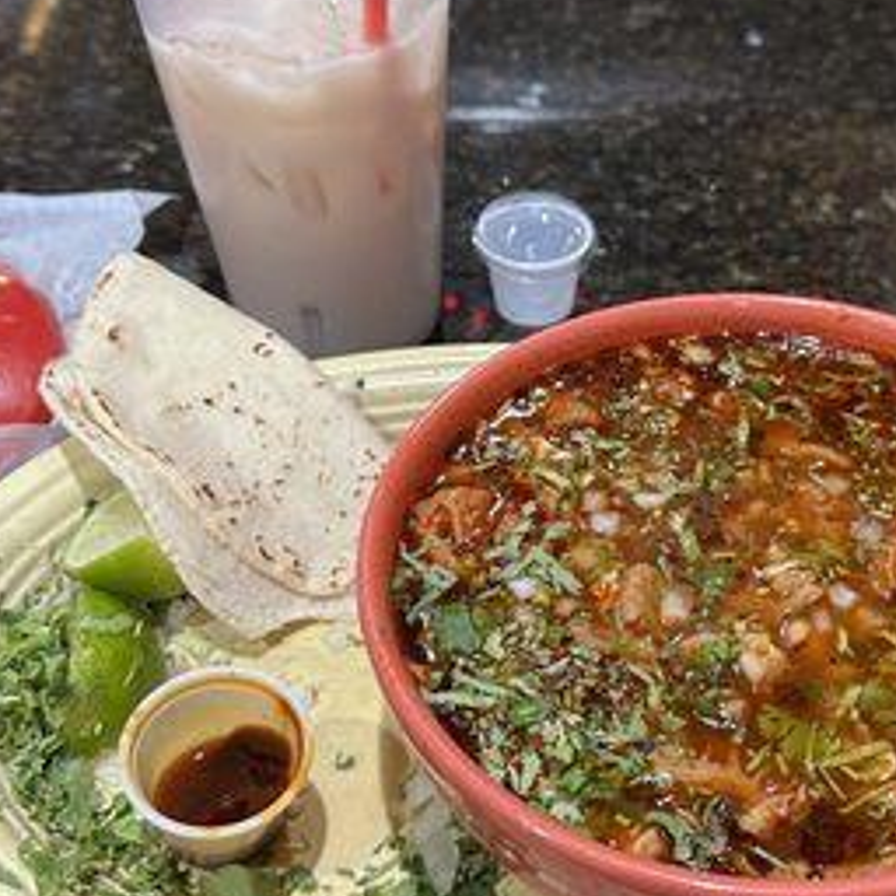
Question: how wide would u say the small sauce cup at <201, 726> is
(a) 2.1 centimetres
(b) 9.6 centimetres
(c) 4.5 centimetres
(d) 20.4 centimetres
Answer: (c)

Question: which one is more distant the horchata drink or the bowl of menudo at <764, 624>
(a) the bowl of menudo
(b) the horchata drink
Answer: (b)

Question: Work out how far the small sauce cup at <201, 726> is from the camera's viewpoint.
(a) 94.2 centimetres
(b) 50.5 centimetres
(c) 27.1 centimetres
Answer: (b)

